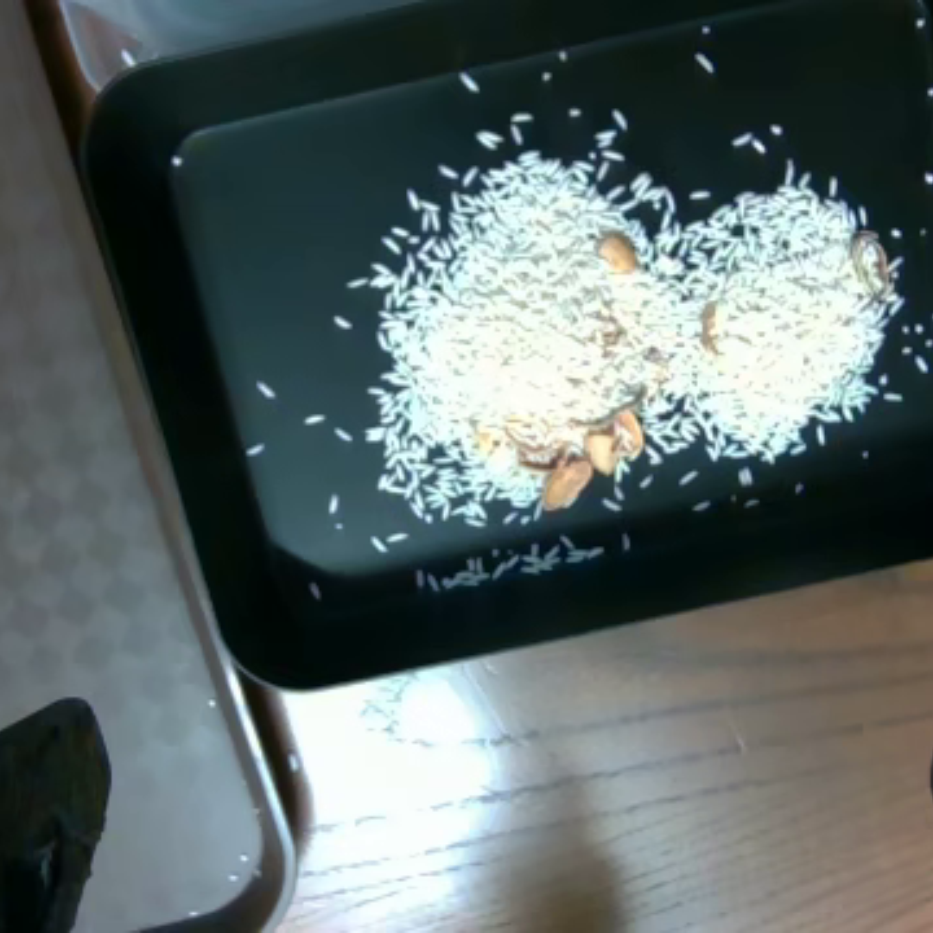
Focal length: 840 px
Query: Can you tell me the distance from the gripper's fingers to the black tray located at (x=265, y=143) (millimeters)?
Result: I estimate 232 millimeters.
